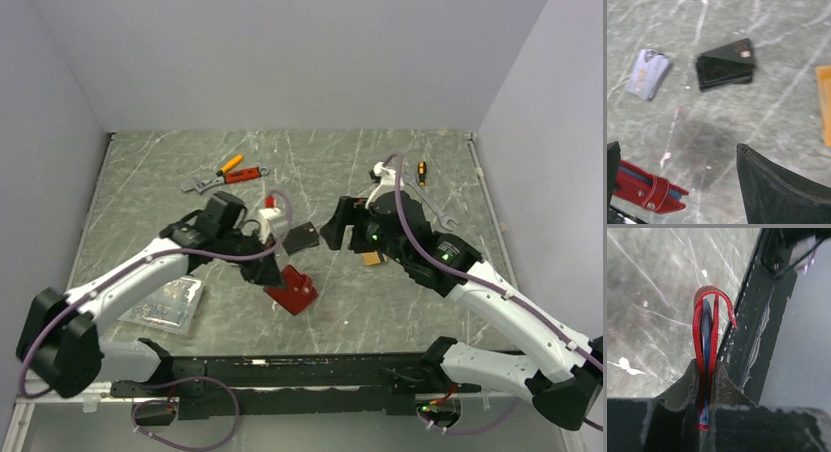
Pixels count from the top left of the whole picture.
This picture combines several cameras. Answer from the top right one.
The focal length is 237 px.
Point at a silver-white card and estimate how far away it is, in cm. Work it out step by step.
Pixel: (649, 73)
Edges: (637, 95), (659, 53)
Size in pixels = sqrt((659 - 637)^2 + (95 - 53)^2) = 47 px
Actual size: about 9.0 cm
Distance from the camera = focal length * actual size / size in pixels = 237 * 9.0 / 47 = 45.4 cm
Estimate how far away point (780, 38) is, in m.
0.36
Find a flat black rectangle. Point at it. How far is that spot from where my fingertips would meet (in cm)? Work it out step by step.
Where the fingertips would meet: pixel (676, 147), depth: about 14.9 cm
Flat black rectangle: pixel (725, 64), depth: about 38.5 cm
Ahead = object depth - fingertip depth = 38.5 - 14.9 = 23.6 cm
Right of the fingertips: about 7.1 cm
Down from the fingertips: about -10.5 cm
Total distance = sqrt(ahead^2 + right^2 + down^2) = sqrt(23.6^2 + 7.1^2 + (-10.5)^2) = 26.8 cm
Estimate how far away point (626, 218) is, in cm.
44.5
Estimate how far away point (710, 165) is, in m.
0.39
